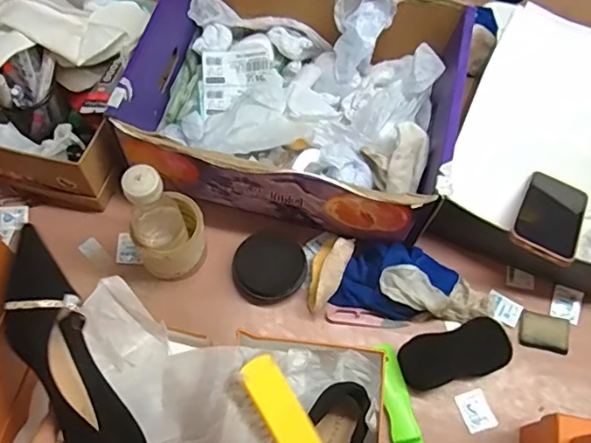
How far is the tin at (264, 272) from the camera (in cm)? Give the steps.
Endpoints: (231, 268), (308, 268)
True size: about 9.8 cm
Apparent size = 308 - 231 = 77 px
Focal length: about 530 px
Distance = focal length * true size / apparent size = 530 * 9.8 / 77 = 67.5 cm
